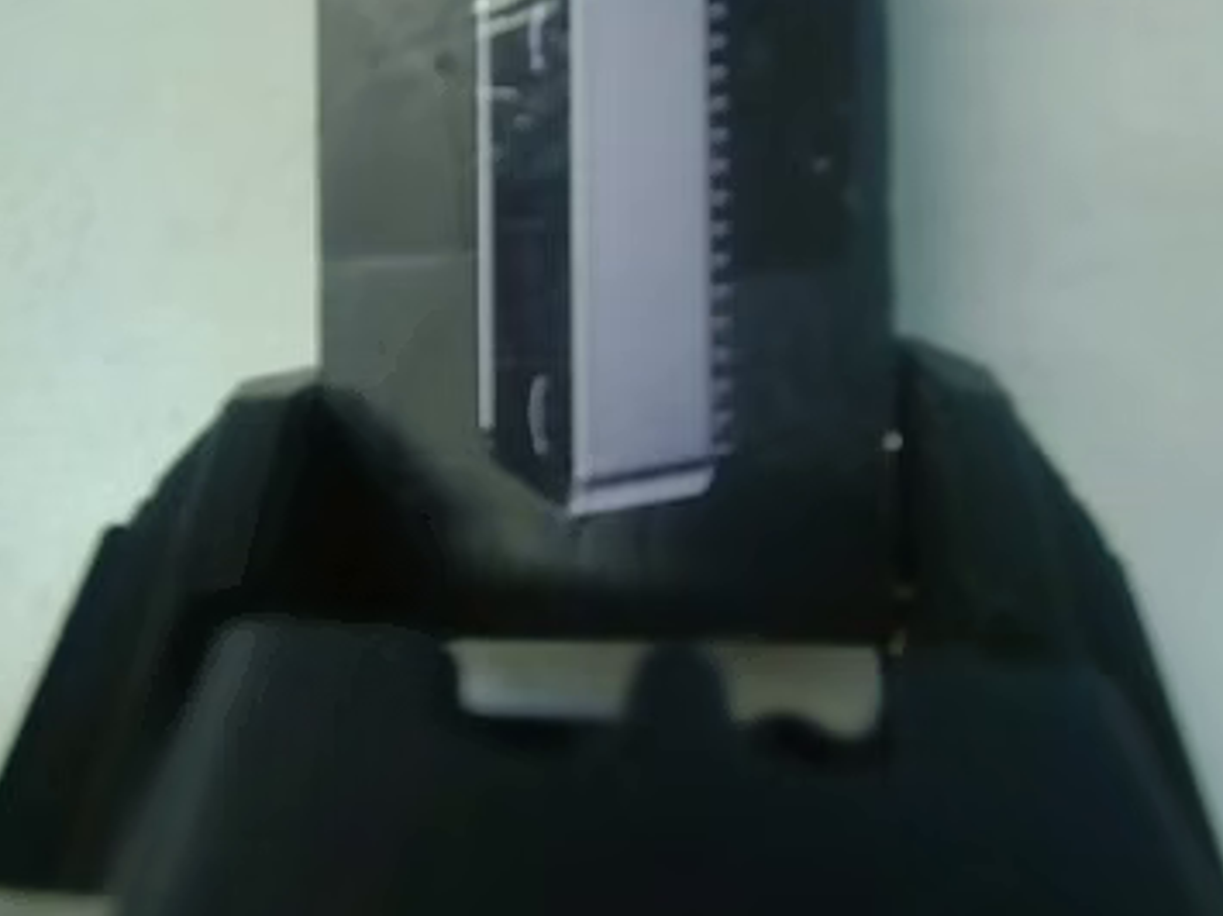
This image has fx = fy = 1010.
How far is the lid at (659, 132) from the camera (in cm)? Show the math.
Actual size: about 5.3 cm
Opposite edges: (322, 132), (883, 132)
Apparent size = 883 - 322 = 561 px
Distance from the camera = focal length * actual size / apparent size = 1010 * 5.3 / 561 = 9.5 cm
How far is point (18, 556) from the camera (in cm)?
12.7
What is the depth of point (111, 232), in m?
0.14
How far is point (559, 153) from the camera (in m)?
0.09
